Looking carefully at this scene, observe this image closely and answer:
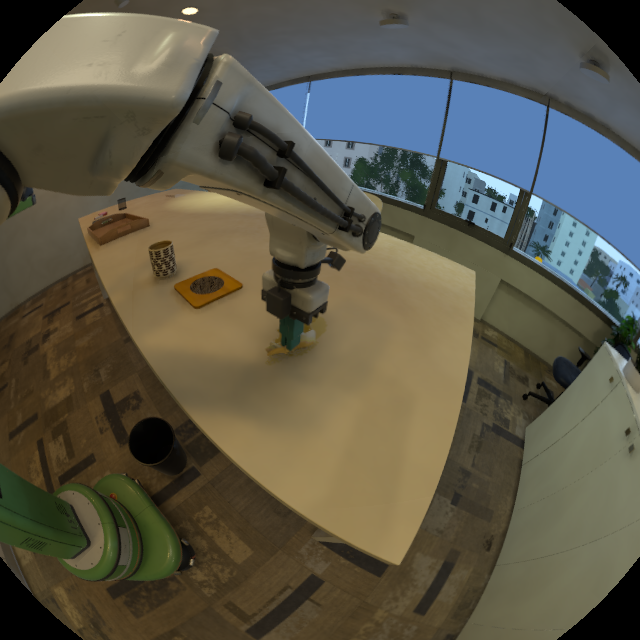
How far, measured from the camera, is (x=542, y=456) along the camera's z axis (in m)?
0.89

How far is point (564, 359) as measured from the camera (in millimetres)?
1349

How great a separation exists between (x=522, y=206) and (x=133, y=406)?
12.280ft

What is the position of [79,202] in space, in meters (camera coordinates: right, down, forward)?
(-3.502, -1.711, 1.904)

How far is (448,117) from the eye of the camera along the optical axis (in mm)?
1652

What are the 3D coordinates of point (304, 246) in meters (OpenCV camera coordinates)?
(-0.018, -0.087, 0.276)

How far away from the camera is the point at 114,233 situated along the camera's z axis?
0.84m

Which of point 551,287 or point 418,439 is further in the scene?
point 551,287

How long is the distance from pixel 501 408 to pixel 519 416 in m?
0.23

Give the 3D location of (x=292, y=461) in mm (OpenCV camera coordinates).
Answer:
(-38, 197, 293)

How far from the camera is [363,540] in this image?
20.8 cm

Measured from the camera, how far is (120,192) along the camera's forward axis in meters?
2.43

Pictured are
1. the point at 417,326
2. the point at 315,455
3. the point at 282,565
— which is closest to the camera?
the point at 315,455

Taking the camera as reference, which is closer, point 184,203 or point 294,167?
point 294,167

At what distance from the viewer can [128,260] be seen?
693 millimetres

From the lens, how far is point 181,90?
0.04 meters

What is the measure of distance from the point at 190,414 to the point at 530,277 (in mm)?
2964

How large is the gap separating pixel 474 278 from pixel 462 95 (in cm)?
236.1

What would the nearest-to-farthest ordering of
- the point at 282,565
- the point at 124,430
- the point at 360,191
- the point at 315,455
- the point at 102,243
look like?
the point at 360,191 < the point at 315,455 < the point at 282,565 < the point at 102,243 < the point at 124,430

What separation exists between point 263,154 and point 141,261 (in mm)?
878

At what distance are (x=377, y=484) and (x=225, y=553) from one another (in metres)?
1.08

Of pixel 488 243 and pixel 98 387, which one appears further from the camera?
pixel 488 243

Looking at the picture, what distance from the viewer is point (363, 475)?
0.28m
